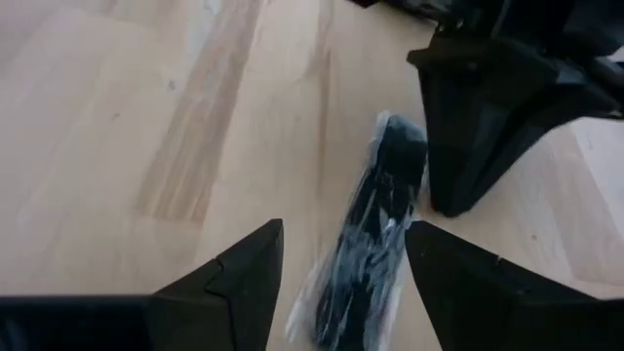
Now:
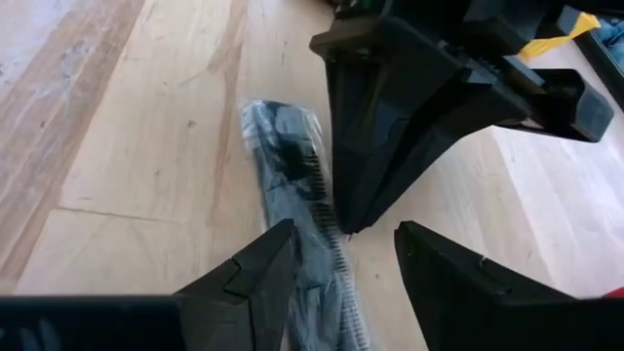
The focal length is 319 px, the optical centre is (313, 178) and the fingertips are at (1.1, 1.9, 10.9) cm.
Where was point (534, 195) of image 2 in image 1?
[611, 181]
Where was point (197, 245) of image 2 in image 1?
[310, 214]
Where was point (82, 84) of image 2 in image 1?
[222, 92]
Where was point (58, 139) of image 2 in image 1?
[212, 132]
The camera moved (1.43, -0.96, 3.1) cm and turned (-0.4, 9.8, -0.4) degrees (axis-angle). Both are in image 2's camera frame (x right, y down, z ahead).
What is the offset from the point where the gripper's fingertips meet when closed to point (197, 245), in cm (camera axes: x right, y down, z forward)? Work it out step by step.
Match in image 1: (310, 214)
Lens distortion: small
Corrected for the turn = (310, 214) rotated by (0.4, -9.8, 0.4) degrees = (255, 212)
Parallax in x = 255 - 197 = 58 px
Pixels from centre = 255 - 313 = -58 px
Depth = (focal length × move right - pixels from centre × move ahead) / parallax = (319 × 1.43 - (-58) × 3.1) / 58 = (456.17 - (-179.8)) / 58 = 635.97 / 58 = 11.0 cm
Right of the camera = (x - centre x) × depth / focal length = (197 - 313) × 11.0 / 319 = -4.0 cm
Down from the camera = (y - centre y) × depth / focal length = (245 - 178) × 11.0 / 319 = 2.3 cm
From the fingertips = (right, down, depth) - fingertips = (-4.0, 2.3, 11.0) - (1.1, 1.9, 10.9) = (-5.1, 0.4, 0.1) cm
Is that point where the fingertips would close? no
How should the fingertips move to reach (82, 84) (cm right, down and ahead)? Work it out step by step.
Match in image 1: (222, 92)
Lens distortion: small
Corrected for the turn = (222, 92) rotated by (0.4, -9.8, 0.4) degrees = (160, 83)
Parallax in x = 160 - 82 = 78 px
Pixels from centre = 160 - 313 = -153 px
Depth = (focal length × move right - pixels from centre × move ahead) / parallax = (319 × 1.43 - (-153) × 3.1) / 78 = (456.17 - (-474.3)) / 78 = 930.47 / 78 = 11.9 cm
Right of the camera = (x - centre x) × depth / focal length = (82 - 313) × 11.9 / 319 = -8.6 cm
Down from the camera = (y - centre y) × depth / focal length = (84 - 178) × 11.9 / 319 = -3.5 cm
From the fingertips = (right, down, depth) - fingertips = (-8.6, -3.5, 11.9) - (1.1, 1.9, 10.9) = (-9.7, -5.4, 1.0) cm
Is that point where the fingertips would close? no
